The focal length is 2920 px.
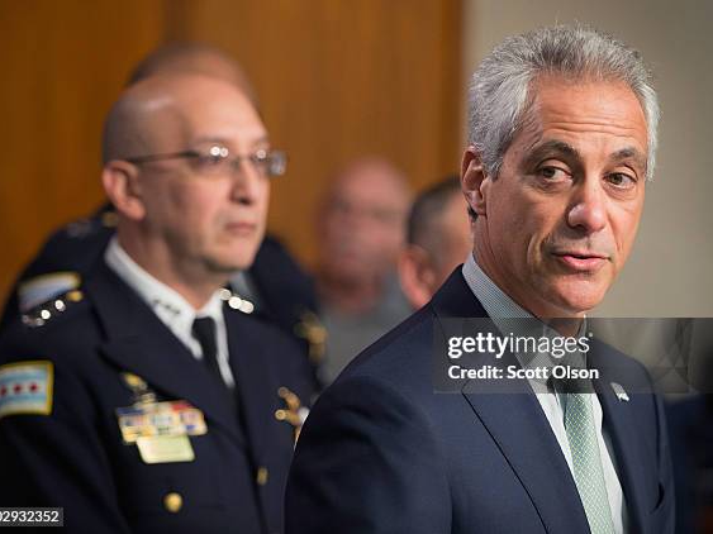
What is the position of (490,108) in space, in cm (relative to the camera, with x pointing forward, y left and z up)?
(320, -15, 17)

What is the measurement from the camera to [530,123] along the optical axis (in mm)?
3128

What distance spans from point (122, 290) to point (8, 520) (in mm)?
656

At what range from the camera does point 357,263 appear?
29.1ft

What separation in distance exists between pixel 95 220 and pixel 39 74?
6.69 feet

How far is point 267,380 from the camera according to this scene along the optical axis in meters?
4.83

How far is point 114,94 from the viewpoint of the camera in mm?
7505

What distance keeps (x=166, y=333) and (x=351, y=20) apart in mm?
4663

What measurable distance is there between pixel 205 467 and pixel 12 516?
0.40m

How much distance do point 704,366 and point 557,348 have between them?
380mm

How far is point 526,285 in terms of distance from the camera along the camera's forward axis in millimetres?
3199

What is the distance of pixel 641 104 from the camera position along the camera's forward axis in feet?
10.4

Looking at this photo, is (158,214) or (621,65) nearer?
(621,65)

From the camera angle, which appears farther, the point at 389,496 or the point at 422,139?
the point at 422,139

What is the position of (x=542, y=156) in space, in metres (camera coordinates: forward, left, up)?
(3.11, -0.20, 0.12)

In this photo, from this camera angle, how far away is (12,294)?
5.69 metres

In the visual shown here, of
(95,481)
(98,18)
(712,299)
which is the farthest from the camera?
(98,18)

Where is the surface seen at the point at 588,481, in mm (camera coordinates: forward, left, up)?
(3208, -255, -236)

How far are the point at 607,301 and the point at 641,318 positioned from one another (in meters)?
0.16

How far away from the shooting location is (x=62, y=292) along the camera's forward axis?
499cm

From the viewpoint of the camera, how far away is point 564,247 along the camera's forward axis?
312 centimetres

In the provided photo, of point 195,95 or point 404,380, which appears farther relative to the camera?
point 195,95

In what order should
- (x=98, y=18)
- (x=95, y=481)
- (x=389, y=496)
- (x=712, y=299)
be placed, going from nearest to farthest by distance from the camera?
1. (x=389, y=496)
2. (x=712, y=299)
3. (x=95, y=481)
4. (x=98, y=18)
